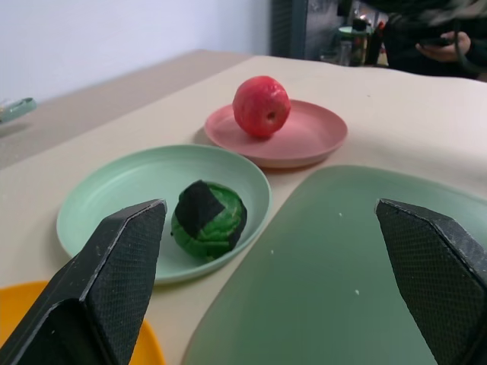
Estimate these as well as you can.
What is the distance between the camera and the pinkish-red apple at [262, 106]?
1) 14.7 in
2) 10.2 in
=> 1
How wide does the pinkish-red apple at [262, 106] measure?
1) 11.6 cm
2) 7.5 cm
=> 2
